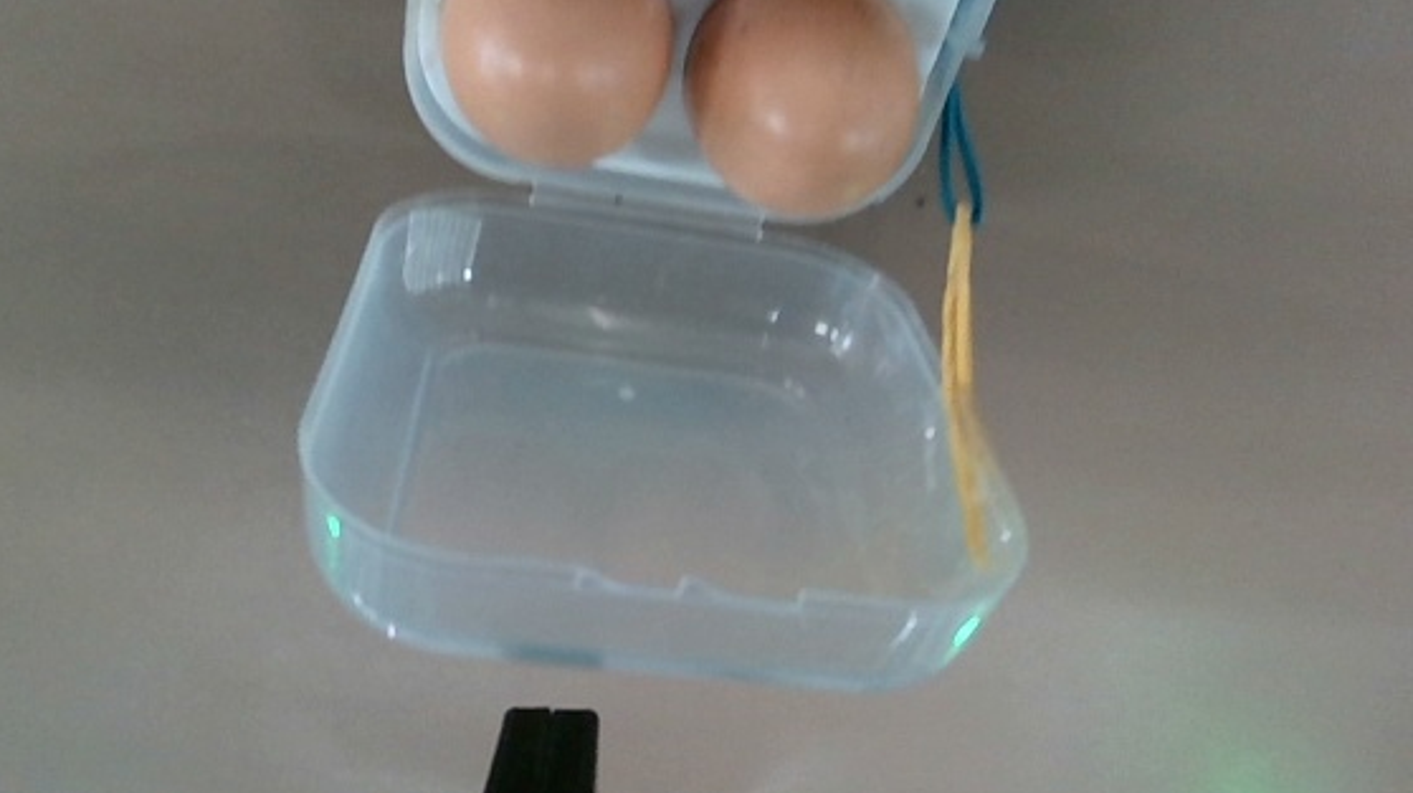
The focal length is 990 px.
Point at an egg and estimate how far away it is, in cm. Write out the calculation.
Pixel: (558, 34)
Opposite edges: (442, 20), (669, 62)
Apparent span = sqrt((669 - 442)^2 + (62 - 20)^2) = 231 px
Actual span ≈ 4.0 cm
Distance from the camera = focal length * actual span / apparent span = 990 * 4.0 / 231 = 17.1 cm
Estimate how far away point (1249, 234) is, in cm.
24.5
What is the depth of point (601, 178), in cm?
19.1
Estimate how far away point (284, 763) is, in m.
0.401
